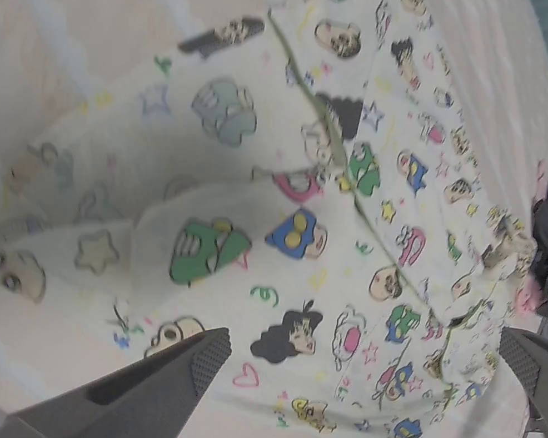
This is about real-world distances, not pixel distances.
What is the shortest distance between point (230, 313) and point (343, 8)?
0.274m

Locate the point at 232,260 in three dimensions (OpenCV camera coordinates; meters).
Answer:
(-0.029, 0.028, 0.204)

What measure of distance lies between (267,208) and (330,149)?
71mm

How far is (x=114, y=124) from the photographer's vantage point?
16.0 centimetres

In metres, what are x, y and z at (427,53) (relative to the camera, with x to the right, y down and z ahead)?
(0.178, -0.206, 0.283)

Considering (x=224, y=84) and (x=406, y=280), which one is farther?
(x=406, y=280)

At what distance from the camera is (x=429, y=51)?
0.284m

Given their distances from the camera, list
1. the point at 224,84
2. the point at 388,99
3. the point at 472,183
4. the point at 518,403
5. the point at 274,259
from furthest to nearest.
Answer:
the point at 518,403, the point at 472,183, the point at 388,99, the point at 274,259, the point at 224,84

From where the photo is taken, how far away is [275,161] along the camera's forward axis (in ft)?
0.693

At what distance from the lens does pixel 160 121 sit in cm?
17.4

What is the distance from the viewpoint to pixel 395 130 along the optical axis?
261mm

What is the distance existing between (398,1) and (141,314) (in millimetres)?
383

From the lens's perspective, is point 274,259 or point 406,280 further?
point 406,280

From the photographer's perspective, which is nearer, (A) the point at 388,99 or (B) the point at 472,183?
(A) the point at 388,99

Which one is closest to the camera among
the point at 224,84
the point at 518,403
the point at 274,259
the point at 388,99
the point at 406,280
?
the point at 224,84

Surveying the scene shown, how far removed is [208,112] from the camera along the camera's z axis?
190 millimetres

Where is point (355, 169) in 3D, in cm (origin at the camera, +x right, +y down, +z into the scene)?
(6.9, -4.3, 24.1)

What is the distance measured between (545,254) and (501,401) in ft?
1.259

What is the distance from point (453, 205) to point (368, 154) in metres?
0.168

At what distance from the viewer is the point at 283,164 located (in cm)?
21.4

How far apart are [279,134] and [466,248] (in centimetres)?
31.2

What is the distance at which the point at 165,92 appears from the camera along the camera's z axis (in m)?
0.176

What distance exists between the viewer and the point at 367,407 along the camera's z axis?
0.884 feet
